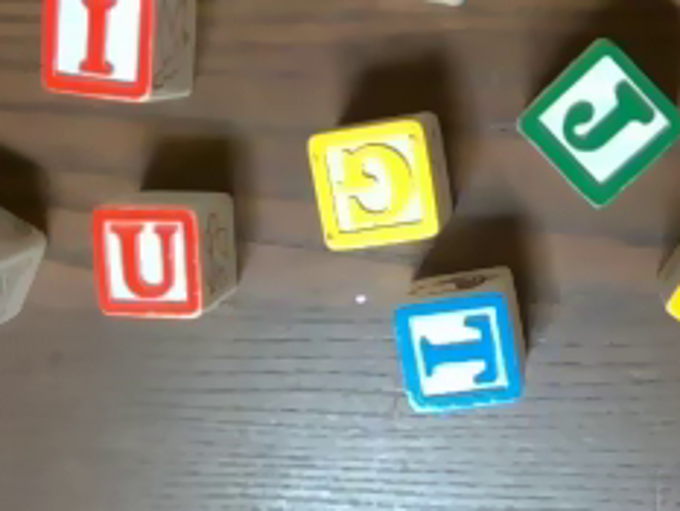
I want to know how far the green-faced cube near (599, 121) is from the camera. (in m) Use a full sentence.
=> Seen from the camera, the green-faced cube near (599, 121) lies at a depth of 0.229 metres.
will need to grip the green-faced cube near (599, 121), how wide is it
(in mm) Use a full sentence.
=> The green-faced cube near (599, 121) has a width of 29 millimetres.
